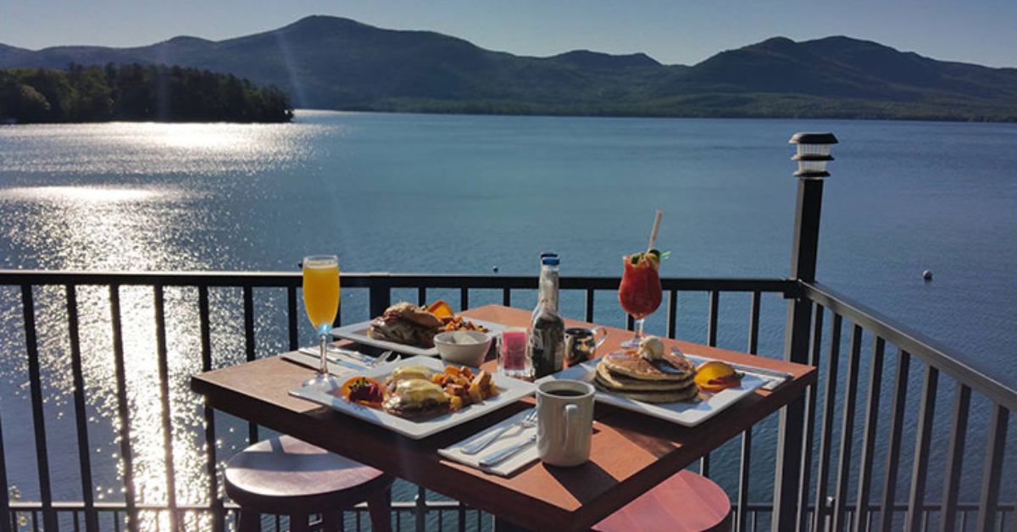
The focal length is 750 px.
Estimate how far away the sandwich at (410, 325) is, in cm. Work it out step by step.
Opposite edges: (373, 318), (439, 331)
Physical size across the view ≈ 16.9 cm
Apparent size = √((439 − 373)² + (331 − 318)²) = 67 px
Depth = focal length × physical size / apparent size = 750 × 16.9 / 67 = 189.2 cm
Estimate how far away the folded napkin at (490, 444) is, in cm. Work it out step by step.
Opposite edges: (440, 455), (536, 409)
Physical size across the view ≈ 17.5 cm
Apparent size = √((536 − 440)² + (455 − 409)²) = 106 px
Depth = focal length × physical size / apparent size = 750 × 17.5 / 106 = 123.8 cm
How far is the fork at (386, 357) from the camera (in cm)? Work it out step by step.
Opposite edges: (369, 364), (400, 355)
Physical size across the view ≈ 7.6 cm
Apparent size = √((400 − 369)² + (364 − 355)²) = 32 px
Depth = focal length × physical size / apparent size = 750 × 7.6 / 32 = 178.1 cm
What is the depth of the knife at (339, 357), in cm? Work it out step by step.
Opposite edges: (297, 349), (369, 364)
Physical size across the view ≈ 17.0 cm
Apparent size = √((369 − 297)² + (364 − 349)²) = 74 px
Depth = focal length × physical size / apparent size = 750 × 17.0 / 74 = 172.3 cm
